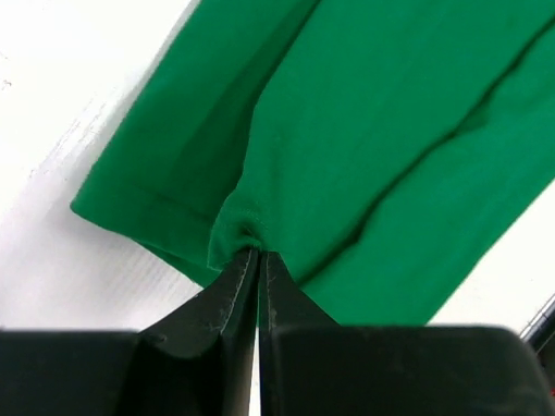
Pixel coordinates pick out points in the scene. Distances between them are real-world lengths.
[request] Distance from the point at <35, 131> to the point at <190, 158>? Roughly is fine.
[reply] Approximately 6 cm
[request] Does the camera see the point at <386, 83> at a greater distance than the point at <438, 386>?
[reply] Yep
[request] Can you tell how far the point at <35, 131> is from the camera? Roughly is fine.
[reply] Approximately 16 cm
[request] For the point at <552, 46> and the point at <190, 158>, how much farther from the camera is the first? Roughly is fine.
[reply] Approximately 4 cm
[request] Does the point at <150, 205> fall at a range of less than 30 cm from the camera?
[reply] Yep
